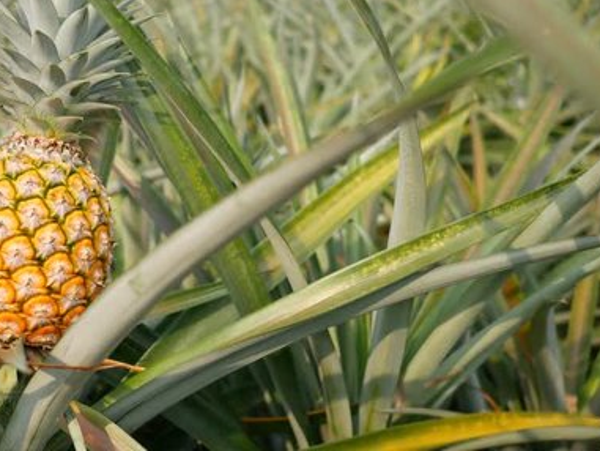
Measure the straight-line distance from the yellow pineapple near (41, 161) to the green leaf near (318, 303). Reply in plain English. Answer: Straight-line distance, the yellow pineapple near (41, 161) to the green leaf near (318, 303): 22.0 cm.
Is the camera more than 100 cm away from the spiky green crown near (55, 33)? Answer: no
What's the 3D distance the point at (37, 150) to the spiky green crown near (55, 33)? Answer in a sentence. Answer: The real-world distance between the point at (37, 150) and the spiky green crown near (55, 33) is approximately 8.7 cm.
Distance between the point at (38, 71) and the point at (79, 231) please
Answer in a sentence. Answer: As the crow flies, the point at (38, 71) to the point at (79, 231) is 12.3 cm.
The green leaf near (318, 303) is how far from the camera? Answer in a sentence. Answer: The green leaf near (318, 303) is at a depth of 73.5 cm.
